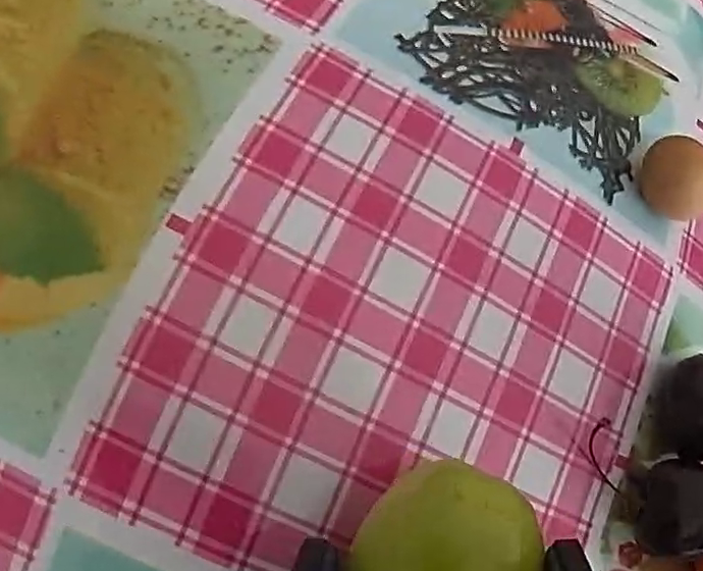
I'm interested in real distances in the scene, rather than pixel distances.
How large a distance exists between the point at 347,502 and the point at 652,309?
0.105 meters

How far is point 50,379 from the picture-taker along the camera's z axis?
0.122 meters

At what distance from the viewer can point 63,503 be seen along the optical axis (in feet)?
0.380

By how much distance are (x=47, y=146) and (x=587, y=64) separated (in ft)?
0.520

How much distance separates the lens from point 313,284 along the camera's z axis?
0.468ft

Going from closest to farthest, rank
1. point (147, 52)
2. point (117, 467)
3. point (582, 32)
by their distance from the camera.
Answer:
point (117, 467) < point (147, 52) < point (582, 32)

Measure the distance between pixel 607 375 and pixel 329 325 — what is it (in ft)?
0.255

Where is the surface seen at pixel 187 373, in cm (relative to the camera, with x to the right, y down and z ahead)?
(-3.5, 1.8, 13.0)

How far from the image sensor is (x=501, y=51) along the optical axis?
6.90 inches

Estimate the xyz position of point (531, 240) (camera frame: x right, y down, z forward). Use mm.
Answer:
(47, -13, 161)

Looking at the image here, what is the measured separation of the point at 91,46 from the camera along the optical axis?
14.2cm

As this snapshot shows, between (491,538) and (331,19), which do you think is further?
(331,19)

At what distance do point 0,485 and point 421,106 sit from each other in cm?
13.6

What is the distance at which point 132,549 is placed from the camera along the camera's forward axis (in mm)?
117

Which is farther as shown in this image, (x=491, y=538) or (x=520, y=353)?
(x=520, y=353)

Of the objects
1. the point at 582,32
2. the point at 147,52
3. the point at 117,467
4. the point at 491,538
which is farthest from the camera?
the point at 582,32

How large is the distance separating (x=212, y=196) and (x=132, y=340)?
0.037m

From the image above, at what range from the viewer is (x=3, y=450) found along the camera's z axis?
4.53 inches

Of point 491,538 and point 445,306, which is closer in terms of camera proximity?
point 491,538

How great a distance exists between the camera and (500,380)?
149 mm

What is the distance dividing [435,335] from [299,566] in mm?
66

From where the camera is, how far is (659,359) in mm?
165

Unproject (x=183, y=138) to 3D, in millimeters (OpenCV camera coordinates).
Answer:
(-40, -36, 143)
